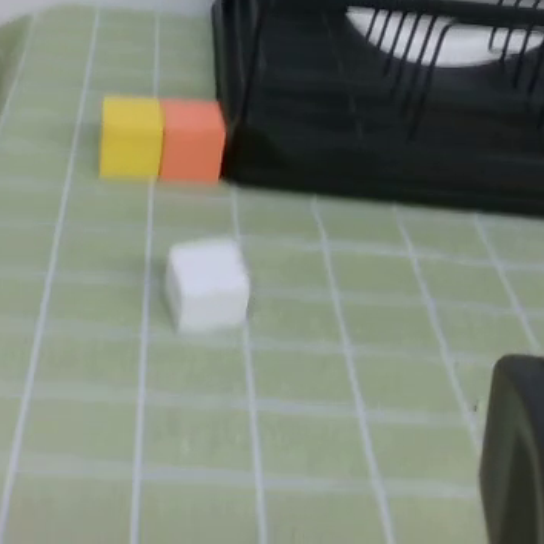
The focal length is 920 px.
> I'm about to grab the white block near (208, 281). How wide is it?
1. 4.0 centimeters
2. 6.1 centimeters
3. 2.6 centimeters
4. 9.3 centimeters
1
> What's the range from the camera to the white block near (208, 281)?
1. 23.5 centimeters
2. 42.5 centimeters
2
